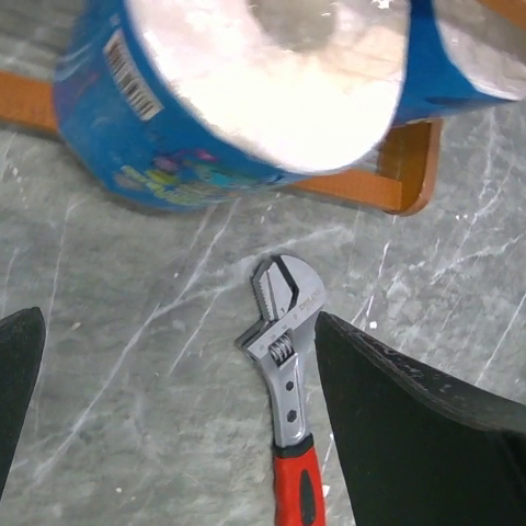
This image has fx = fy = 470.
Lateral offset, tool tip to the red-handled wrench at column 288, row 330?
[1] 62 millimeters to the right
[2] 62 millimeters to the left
[1]
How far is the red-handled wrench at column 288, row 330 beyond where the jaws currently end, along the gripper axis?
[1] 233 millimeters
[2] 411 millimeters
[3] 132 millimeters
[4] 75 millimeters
[4]
